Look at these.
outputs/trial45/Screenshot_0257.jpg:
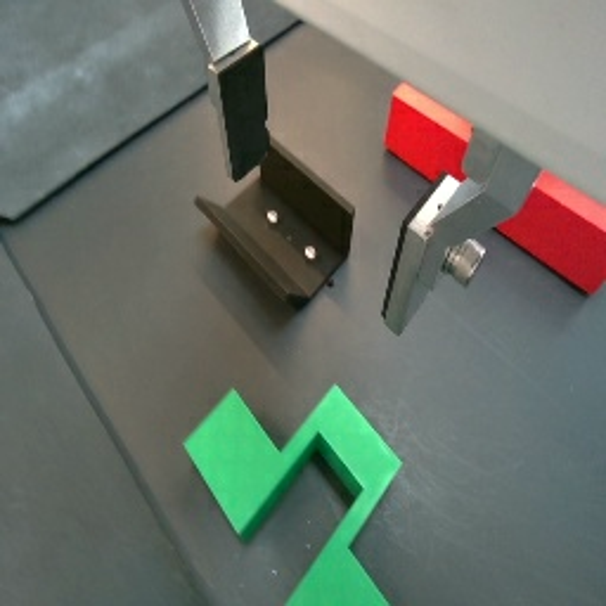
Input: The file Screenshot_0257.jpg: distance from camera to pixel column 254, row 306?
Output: Roughly 33.4 cm from the viewpoint.
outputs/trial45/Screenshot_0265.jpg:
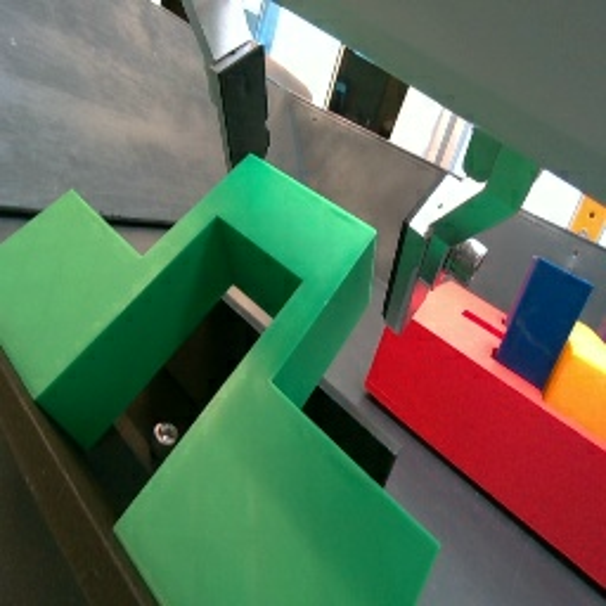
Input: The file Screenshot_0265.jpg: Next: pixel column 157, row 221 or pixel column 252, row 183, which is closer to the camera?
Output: That's pixel column 252, row 183.
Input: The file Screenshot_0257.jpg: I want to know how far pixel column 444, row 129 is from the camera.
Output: I'd estimate 35.6 cm.
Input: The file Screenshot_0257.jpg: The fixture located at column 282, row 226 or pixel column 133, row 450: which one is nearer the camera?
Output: Pixel column 133, row 450, it seems.
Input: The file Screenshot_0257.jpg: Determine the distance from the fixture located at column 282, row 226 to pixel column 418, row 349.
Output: Best guess: 15.4 cm.
